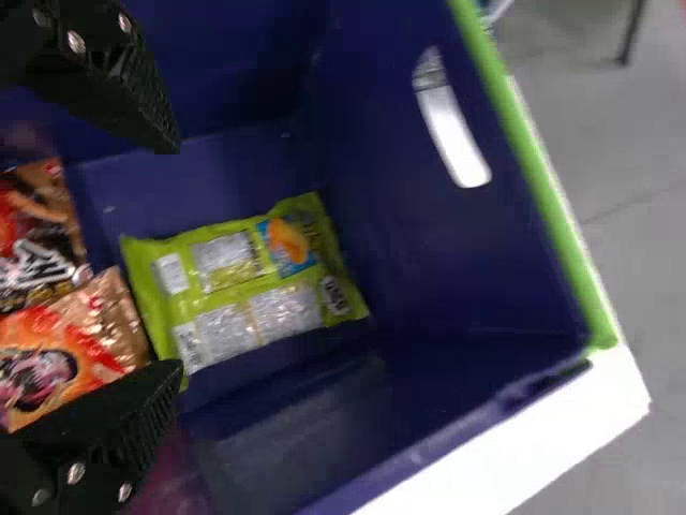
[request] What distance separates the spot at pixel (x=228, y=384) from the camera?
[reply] Roughly 18.5 inches from the viewpoint.
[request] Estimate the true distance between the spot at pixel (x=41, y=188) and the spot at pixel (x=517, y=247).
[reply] That's roughly 17.5 inches.
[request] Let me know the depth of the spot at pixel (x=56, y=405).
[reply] Looks like 14.7 inches.
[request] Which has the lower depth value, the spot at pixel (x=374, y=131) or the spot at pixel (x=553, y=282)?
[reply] The spot at pixel (x=553, y=282) is nearer.
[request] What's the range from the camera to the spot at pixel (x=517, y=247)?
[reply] It's roughly 11.8 inches from the lens.
